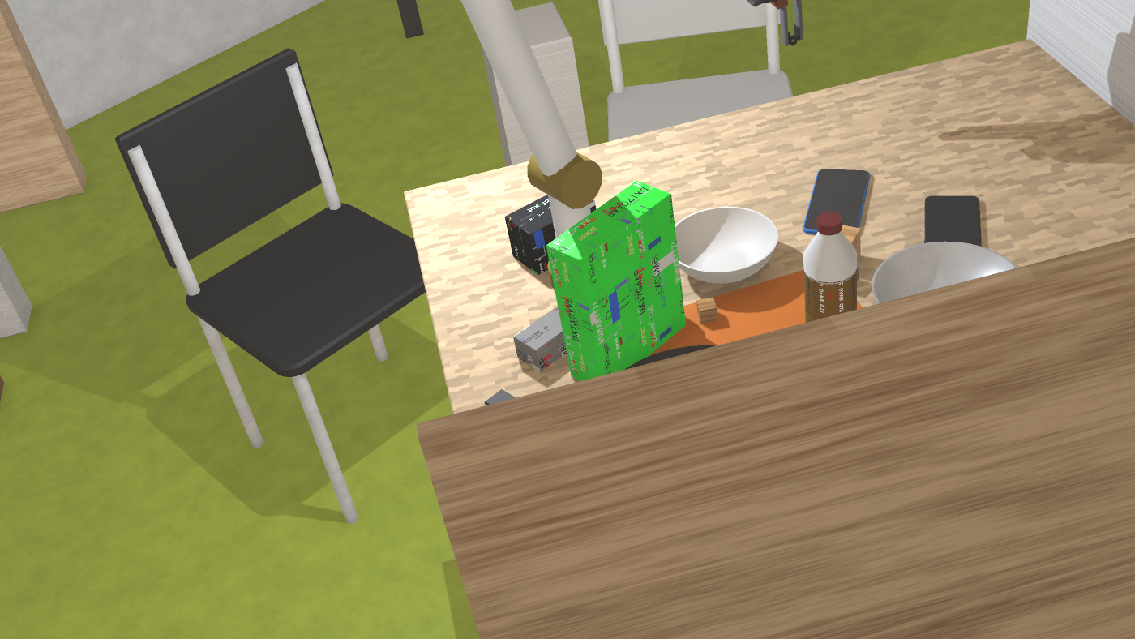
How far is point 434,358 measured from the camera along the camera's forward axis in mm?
3122

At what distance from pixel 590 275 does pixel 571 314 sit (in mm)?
76

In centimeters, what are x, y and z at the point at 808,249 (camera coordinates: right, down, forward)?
(29.5, -8.6, 153.4)

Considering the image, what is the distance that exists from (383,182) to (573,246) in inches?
95.00

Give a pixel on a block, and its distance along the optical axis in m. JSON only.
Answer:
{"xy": [707, 310], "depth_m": 1.651}

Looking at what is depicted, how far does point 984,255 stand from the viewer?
1631 millimetres

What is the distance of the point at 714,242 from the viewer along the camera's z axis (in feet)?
5.854

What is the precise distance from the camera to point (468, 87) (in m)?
4.190

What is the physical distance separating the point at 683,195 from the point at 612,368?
1.394ft

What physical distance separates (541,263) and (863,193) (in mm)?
480

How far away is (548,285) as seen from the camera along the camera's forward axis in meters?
1.778

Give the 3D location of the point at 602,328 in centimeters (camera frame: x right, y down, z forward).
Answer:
(4.3, 1.0, 153.4)

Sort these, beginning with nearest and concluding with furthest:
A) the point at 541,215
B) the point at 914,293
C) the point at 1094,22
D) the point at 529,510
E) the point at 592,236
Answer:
the point at 529,510
the point at 592,236
the point at 914,293
the point at 541,215
the point at 1094,22

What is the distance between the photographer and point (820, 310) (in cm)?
155.8

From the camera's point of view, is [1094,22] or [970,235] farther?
[1094,22]

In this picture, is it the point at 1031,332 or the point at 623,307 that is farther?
the point at 623,307

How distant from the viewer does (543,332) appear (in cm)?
163.7

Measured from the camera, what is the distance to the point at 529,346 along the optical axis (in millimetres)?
1620
